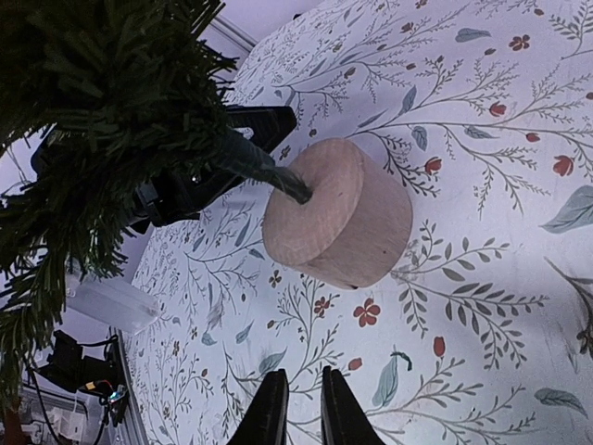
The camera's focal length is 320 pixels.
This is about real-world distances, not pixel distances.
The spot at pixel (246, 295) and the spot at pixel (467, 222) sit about 18.7 centimeters from each other.
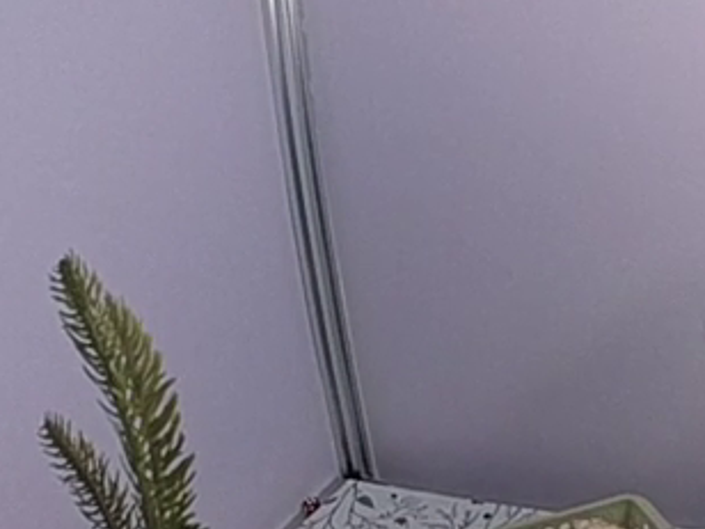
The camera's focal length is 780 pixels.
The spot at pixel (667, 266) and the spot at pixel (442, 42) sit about 31.2 centimeters from each other.
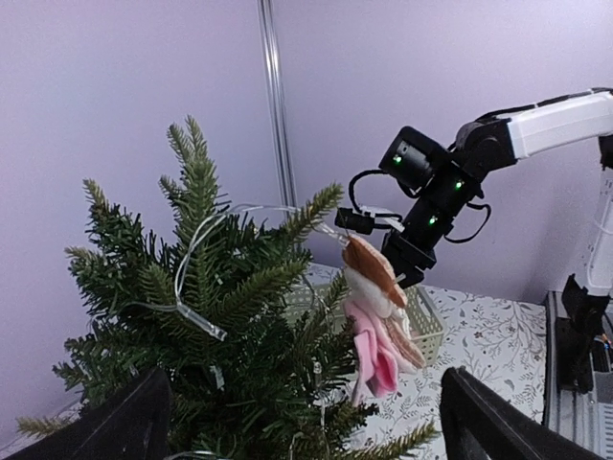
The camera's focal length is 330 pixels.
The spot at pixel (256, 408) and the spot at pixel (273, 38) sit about 89.7 centimeters from each other.
